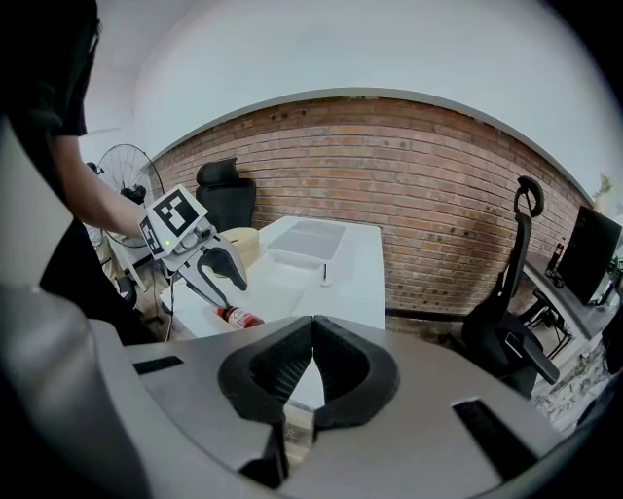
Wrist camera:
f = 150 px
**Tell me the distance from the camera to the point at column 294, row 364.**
7.4 cm

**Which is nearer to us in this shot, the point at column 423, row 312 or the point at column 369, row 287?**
the point at column 369, row 287

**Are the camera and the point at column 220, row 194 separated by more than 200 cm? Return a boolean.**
false

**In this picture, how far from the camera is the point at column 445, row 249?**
74.8 cm

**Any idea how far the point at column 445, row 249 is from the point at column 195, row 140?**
214.8 cm

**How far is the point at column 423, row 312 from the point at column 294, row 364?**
139.3 cm

